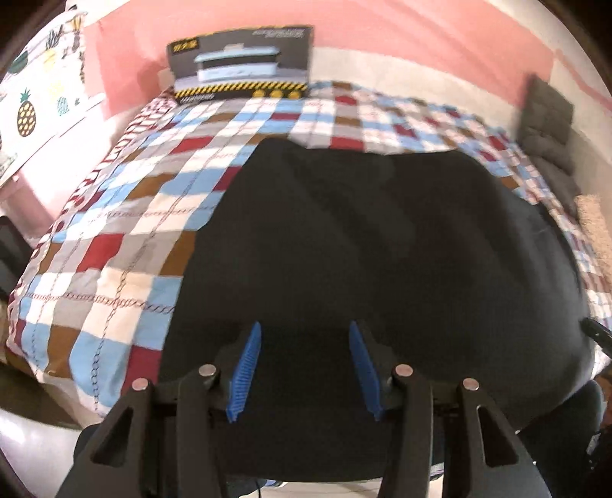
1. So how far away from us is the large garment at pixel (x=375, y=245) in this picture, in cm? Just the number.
16.8
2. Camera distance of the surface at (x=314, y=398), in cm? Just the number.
11.1
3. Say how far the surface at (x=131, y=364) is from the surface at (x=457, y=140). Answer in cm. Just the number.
87.3
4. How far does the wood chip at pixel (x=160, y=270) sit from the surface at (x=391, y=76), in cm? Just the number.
not in view
